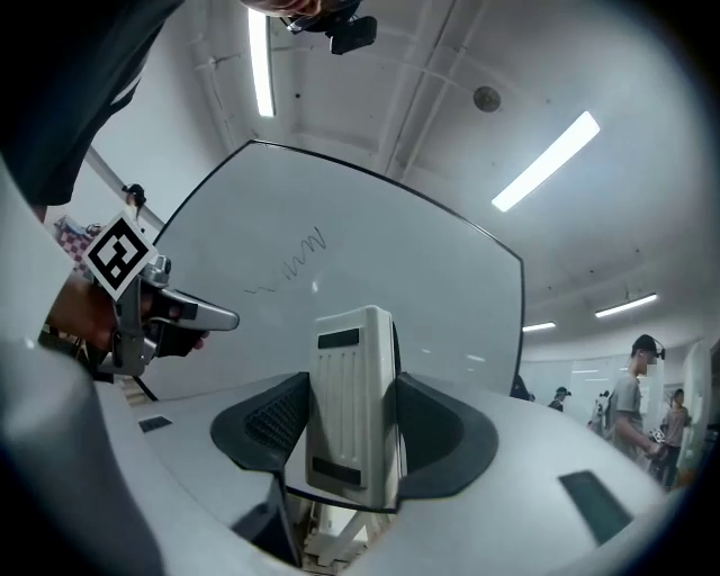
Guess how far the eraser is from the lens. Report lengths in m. 0.08 m
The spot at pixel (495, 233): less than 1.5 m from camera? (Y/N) N
